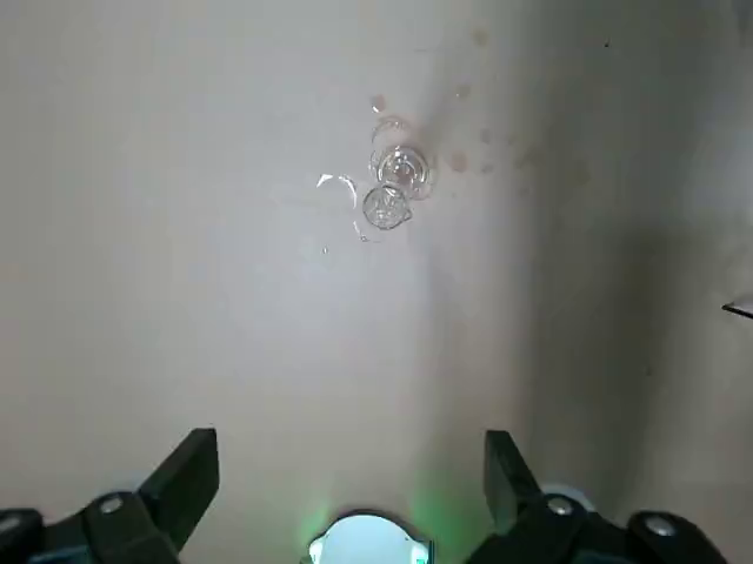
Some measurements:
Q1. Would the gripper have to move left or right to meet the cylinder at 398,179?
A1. right

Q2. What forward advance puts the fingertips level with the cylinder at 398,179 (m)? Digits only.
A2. 0.398

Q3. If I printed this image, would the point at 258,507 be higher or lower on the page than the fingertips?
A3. lower

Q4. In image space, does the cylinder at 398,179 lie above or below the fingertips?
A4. above

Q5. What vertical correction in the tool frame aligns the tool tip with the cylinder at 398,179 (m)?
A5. up 0.129

